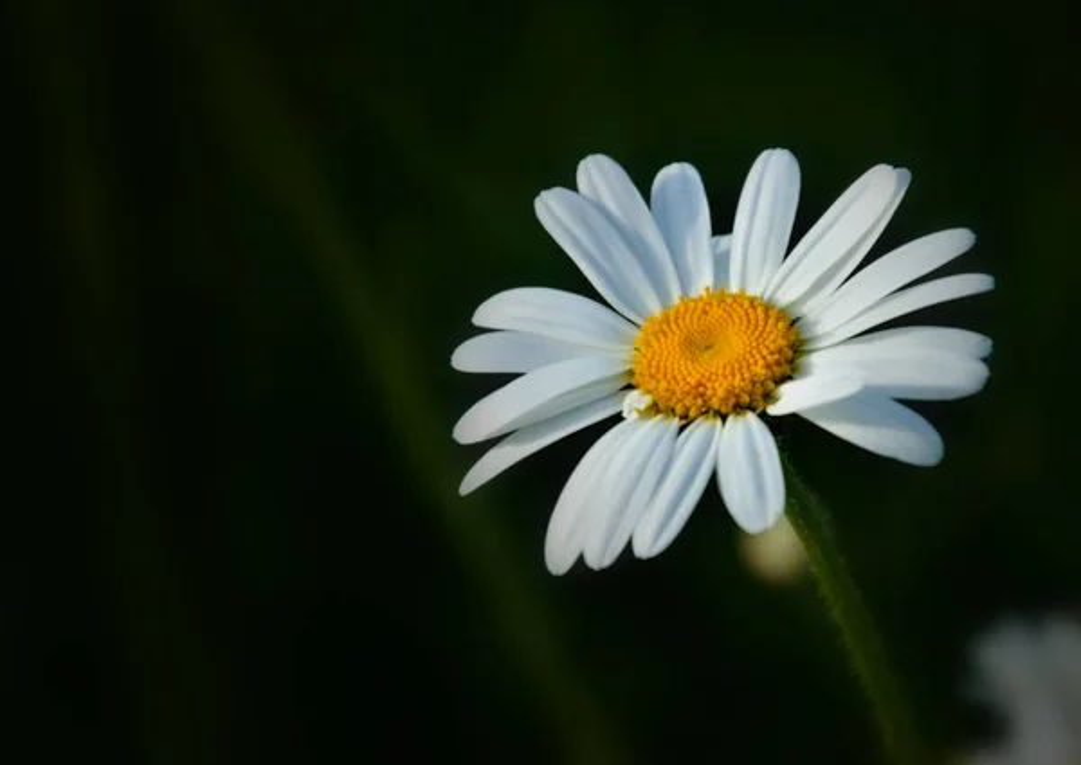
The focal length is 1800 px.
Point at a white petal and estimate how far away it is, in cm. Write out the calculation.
Position in the image: (905, 305)
Edge pixels: (804, 344), (986, 274)
Apparent size = √((986 - 804)² + (344 - 274)²) = 195 px
Actual size ≈ 1.6 cm
Depth = focal length × actual size / apparent size = 1800 × 1.6 / 195 = 14.8 cm
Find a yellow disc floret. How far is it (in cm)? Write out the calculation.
Position in the image: (714, 355)
Edge pixels: (633, 371), (799, 335)
Apparent size = √((799 - 633)² + (371 - 335)²) = 170 px
Actual size ≈ 1.5 cm
Depth = focal length × actual size / apparent size = 1800 × 1.5 / 170 = 15.9 cm
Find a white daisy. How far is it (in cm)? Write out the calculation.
Position in the image: (710, 350)
Edge pixels: (456, 425), (991, 279)
Apparent size = √((991 - 456)² + (425 - 279)²) = 555 px
Actual size ≈ 4.8 cm
Depth = focal length × actual size / apparent size = 1800 × 4.8 / 555 = 15.6 cm
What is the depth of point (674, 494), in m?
0.14
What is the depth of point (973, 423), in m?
0.20
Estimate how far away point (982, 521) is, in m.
0.20
